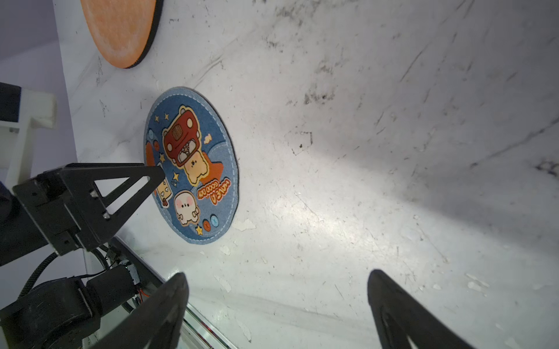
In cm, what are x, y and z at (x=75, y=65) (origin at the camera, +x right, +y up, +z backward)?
(-37.6, 18.6, -36.6)

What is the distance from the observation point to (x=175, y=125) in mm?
241

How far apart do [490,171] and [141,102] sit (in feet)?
1.174

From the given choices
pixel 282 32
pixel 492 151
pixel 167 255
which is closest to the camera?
pixel 492 151

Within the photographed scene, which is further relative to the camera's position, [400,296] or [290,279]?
[290,279]

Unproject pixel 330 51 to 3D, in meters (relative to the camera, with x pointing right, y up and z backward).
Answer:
(0.039, 0.079, -0.138)

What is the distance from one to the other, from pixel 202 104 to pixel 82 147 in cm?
39.9

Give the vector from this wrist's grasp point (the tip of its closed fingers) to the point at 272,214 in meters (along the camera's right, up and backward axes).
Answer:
(-0.004, 0.012, -0.094)

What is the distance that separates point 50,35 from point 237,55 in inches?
19.42

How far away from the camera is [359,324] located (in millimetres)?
162

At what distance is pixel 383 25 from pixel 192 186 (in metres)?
0.235

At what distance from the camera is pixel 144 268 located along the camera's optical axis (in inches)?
13.86

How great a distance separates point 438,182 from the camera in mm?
119

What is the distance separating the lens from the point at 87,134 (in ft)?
1.294

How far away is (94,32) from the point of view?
292 mm

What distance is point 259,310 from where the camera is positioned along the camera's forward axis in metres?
0.221

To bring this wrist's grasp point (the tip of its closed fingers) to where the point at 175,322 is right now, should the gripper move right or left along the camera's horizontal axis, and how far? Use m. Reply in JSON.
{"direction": "left", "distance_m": 0.045}

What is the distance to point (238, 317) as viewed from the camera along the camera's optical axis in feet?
0.795

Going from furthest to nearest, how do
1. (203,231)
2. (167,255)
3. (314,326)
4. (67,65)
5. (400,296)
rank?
(67,65), (167,255), (203,231), (314,326), (400,296)

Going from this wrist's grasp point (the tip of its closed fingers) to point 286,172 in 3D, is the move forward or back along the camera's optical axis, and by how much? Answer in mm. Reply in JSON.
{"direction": "forward", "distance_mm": 78}

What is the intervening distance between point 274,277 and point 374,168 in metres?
0.141

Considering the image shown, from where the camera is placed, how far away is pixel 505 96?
100mm

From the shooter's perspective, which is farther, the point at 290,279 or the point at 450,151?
the point at 290,279

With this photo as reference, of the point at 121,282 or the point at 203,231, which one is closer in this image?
the point at 203,231

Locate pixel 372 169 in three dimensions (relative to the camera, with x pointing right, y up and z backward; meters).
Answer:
(0.068, 0.002, -0.137)

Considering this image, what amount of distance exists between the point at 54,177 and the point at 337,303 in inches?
10.27

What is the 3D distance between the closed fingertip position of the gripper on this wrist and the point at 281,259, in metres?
0.102
